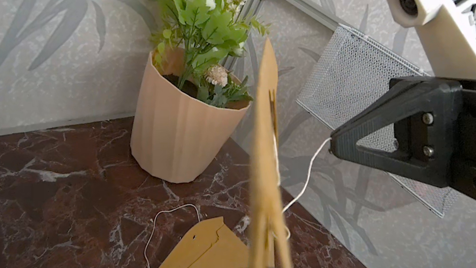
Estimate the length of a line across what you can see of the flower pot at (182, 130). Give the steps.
Physical size: about 16.8 cm
Opposite edges: (139, 92), (219, 149)
Apparent size = sqrt((219 - 139)^2 + (149 - 92)^2) = 98 px
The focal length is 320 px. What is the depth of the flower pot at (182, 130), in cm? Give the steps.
Depth = focal length * physical size / apparent size = 320 * 16.8 / 98 = 54.9 cm
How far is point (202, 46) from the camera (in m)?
0.573
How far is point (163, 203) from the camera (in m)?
0.556
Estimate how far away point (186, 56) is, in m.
0.580
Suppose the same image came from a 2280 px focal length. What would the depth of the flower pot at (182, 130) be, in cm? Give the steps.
Depth = focal length * physical size / apparent size = 2280 * 16.8 / 98 = 390.9 cm
